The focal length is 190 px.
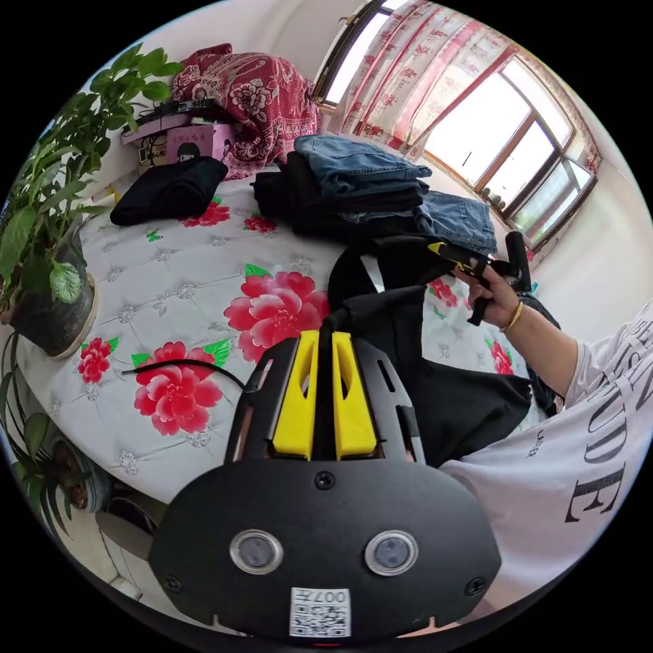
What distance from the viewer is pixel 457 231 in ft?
1.66

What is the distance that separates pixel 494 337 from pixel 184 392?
99.7cm

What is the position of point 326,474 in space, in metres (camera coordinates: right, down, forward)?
(-0.001, 0.044, 0.049)

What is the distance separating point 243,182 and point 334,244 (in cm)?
45.4

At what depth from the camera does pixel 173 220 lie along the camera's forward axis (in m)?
0.34

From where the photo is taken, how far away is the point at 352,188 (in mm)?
360

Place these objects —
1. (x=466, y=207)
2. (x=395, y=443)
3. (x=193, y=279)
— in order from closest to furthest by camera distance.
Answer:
(x=395, y=443) < (x=193, y=279) < (x=466, y=207)

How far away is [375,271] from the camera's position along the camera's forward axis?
0.47m

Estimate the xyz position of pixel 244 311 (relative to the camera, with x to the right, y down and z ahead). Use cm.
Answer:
(-14.4, -3.5, 30.6)

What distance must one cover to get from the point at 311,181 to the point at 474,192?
2.04 m

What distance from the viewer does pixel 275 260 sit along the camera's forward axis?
0.39 m

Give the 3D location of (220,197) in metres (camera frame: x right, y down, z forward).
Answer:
(-0.333, -0.408, 0.442)

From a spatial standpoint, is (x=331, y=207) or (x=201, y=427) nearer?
(x=201, y=427)

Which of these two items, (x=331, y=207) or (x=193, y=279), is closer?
(x=193, y=279)

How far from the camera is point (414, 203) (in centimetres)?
41.8

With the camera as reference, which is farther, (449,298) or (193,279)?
(449,298)

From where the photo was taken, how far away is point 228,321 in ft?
0.94

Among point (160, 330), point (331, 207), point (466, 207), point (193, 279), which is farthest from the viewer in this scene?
point (466, 207)

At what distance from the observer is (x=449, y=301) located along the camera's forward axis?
1.946 ft

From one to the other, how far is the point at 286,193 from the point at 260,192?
6.5cm

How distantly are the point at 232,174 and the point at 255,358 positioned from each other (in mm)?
744

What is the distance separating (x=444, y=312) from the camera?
54.4 cm

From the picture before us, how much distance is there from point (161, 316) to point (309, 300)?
27.1 cm
